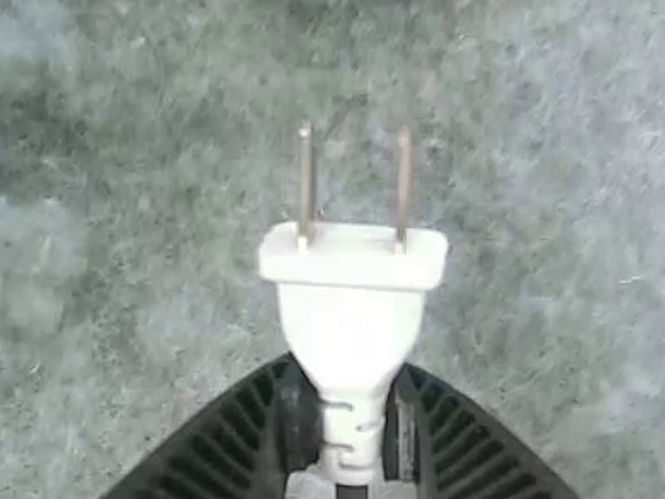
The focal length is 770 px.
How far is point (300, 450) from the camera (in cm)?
11.4
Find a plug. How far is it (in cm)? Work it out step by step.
Location: (354, 293)
Endpoints: (276, 290), (417, 337)
Span in pixels = √((417 − 276)² + (337 − 290)²) = 149 px
Real span ≈ 2.2 cm
Depth = focal length × real span ÷ span in pixels = 770 × 2.2 ÷ 149 = 11.4 cm
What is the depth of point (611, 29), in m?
0.22
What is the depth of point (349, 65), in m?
0.20
